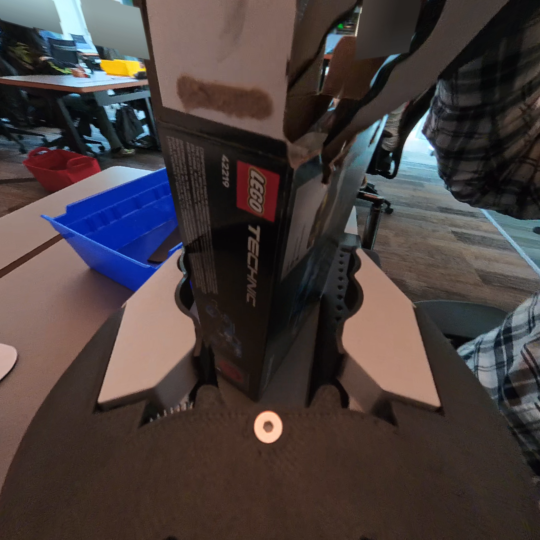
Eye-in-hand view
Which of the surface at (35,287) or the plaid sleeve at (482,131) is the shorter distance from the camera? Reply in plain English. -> Between the plaid sleeve at (482,131) and the surface at (35,287), the nearer to the camera turns out to be the plaid sleeve at (482,131).
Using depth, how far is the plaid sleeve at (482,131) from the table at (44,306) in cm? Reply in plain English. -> Measured point to point, the plaid sleeve at (482,131) and the table at (44,306) are 61.1 cm apart.
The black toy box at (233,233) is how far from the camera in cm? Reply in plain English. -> The distance between the lens and the black toy box at (233,233) is 11.6 cm.
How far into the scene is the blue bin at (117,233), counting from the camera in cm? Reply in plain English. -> The blue bin at (117,233) appears at a camera distance of 42.0 cm.
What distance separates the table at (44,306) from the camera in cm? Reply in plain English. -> The distance from the camera to the table at (44,306) is 33.1 cm.
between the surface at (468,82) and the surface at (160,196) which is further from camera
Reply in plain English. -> Comparing how far the surface at (468,82) and the surface at (160,196) are from the camera, the farther is the surface at (160,196).
